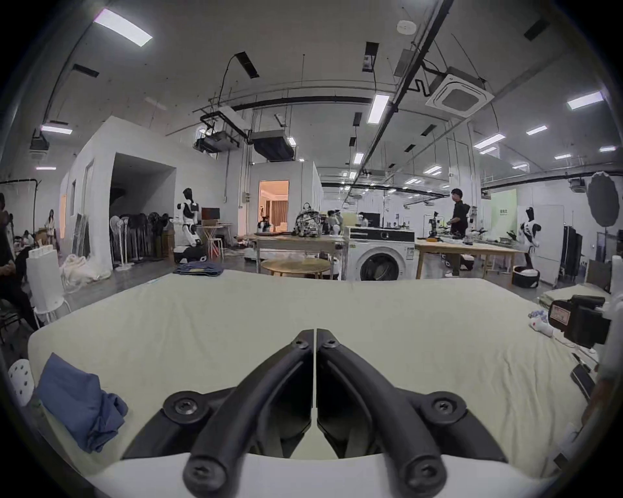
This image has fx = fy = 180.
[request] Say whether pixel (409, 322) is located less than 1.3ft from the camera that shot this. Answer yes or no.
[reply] no
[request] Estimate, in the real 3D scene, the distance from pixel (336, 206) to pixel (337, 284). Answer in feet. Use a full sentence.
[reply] Measured in 3D, the distance from pixel (336, 206) to pixel (337, 284) is 25.5ft.
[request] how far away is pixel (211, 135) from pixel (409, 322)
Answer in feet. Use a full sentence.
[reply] Going straight from pixel (409, 322) to pixel (211, 135) covers 20.5ft.
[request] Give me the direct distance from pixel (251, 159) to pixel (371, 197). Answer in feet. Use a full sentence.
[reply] Going straight from pixel (251, 159) to pixel (371, 197) covers 17.5ft.
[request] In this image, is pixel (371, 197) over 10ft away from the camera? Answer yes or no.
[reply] yes
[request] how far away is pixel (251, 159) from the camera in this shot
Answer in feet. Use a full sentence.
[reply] The depth of pixel (251, 159) is 20.5ft.
